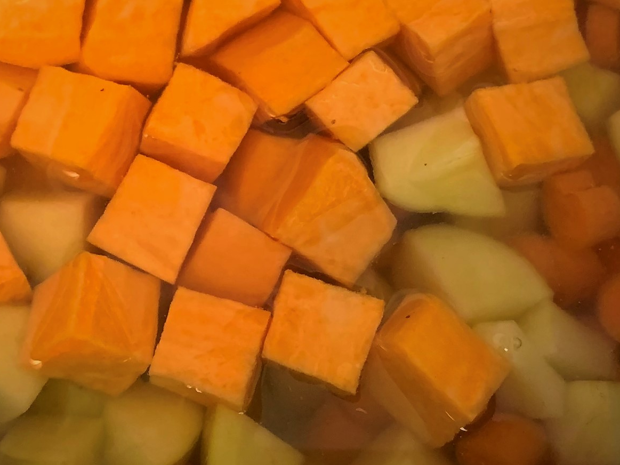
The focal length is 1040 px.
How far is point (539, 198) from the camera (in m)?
0.25
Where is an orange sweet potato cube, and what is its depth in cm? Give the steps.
Pixel: (330, 211)
Endpoints: (301, 142), (358, 277)
Span in pixels = sqrt((358 - 301)**2 + (277 - 142)**2) = 147 px
Real span ~ 3.3 cm
Depth = focal length * real span / span in pixels = 1040 * 3.3 / 147 = 23.3 cm
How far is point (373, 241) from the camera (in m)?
0.24
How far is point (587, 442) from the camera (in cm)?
24.0
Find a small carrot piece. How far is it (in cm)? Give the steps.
Pixel: (500, 452)
Endpoints: (459, 464), (545, 438)
Span in pixels = sqrt((545 - 459)**2 + (464 - 438)**2) = 90 px
Real span ~ 2.1 cm
Depth = focal length * real span / span in pixels = 1040 * 2.1 / 90 = 24.3 cm
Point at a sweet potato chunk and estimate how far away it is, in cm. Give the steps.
Pixel: (94, 323)
Endpoints: (42, 373), (147, 274)
Span in pixels = sqrt((147 - 42)**2 + (373 - 274)**2) = 144 px
Real span ~ 3.1 cm
Depth = focal length * real span / span in pixels = 1040 * 3.1 / 144 = 22.4 cm
